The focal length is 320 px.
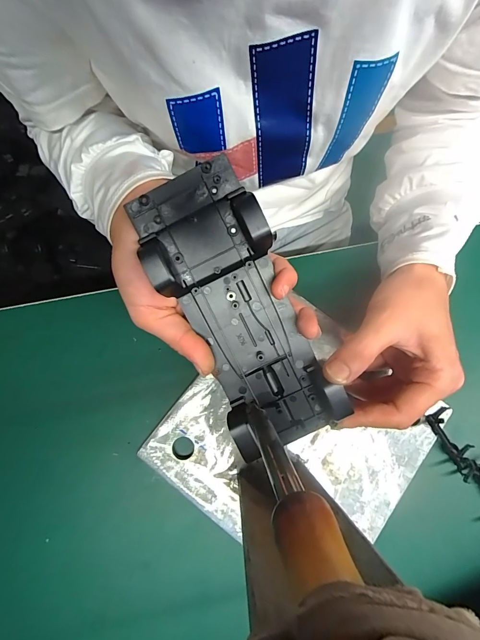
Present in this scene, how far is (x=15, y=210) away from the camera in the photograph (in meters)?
0.784

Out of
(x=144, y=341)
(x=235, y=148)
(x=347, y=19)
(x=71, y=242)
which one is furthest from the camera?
(x=71, y=242)

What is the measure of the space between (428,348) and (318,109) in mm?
190

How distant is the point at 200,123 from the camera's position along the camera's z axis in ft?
0.776

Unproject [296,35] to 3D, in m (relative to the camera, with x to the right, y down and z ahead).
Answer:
(0.035, -0.176, 0.197)

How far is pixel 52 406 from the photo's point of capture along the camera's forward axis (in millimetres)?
282

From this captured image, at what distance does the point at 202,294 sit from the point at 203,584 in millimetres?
232

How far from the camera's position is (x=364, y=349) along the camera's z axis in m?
0.201

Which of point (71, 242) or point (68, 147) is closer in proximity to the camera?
point (68, 147)

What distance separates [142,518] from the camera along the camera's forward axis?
10.48 inches

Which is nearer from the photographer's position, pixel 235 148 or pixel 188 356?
pixel 188 356

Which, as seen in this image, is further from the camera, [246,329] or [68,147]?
[68,147]

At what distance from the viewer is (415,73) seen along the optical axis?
243 mm

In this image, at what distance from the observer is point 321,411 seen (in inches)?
8.92

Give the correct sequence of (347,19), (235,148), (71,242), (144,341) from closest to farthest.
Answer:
(347,19) < (235,148) < (144,341) < (71,242)

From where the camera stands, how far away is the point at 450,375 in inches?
8.29

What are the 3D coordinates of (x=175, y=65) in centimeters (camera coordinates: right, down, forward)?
(-4.1, -16.1, 20.3)

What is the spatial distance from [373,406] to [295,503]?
0.428 feet

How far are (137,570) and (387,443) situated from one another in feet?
0.765

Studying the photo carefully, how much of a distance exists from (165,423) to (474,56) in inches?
14.76

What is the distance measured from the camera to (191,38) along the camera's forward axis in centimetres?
19.5

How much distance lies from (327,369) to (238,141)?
19.0 cm

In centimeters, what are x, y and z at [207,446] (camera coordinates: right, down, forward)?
(-2.7, 10.6, 26.8)
